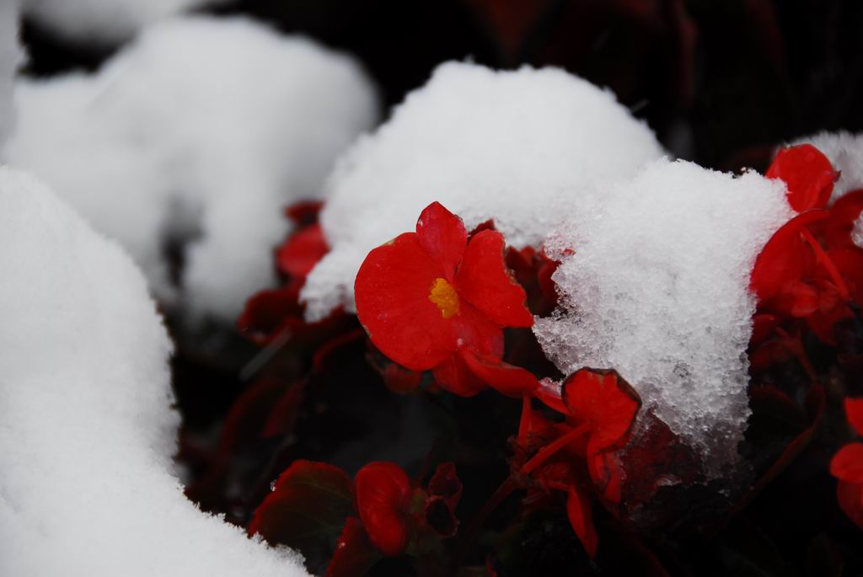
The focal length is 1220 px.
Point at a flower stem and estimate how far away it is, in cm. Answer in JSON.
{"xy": [554, 447], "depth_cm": 22.0}
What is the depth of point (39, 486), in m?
0.231
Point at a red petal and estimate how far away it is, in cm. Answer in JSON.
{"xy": [404, 303], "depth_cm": 22.7}
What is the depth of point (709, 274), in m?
0.245
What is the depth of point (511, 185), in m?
0.278
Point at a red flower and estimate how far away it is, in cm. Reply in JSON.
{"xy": [442, 302], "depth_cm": 22.6}
